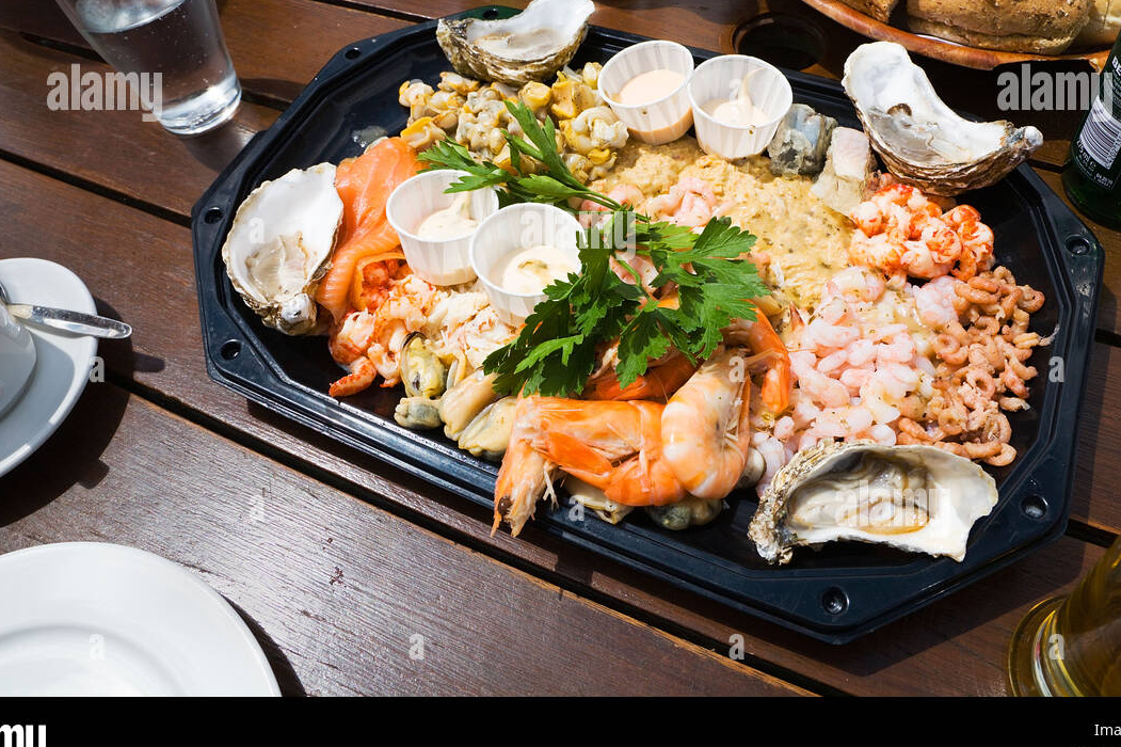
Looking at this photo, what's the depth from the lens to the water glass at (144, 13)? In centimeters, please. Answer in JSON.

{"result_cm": 51.6}

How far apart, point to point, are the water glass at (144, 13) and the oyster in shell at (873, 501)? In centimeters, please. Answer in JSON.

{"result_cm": 43.5}

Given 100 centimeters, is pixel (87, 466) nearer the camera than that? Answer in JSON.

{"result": true}

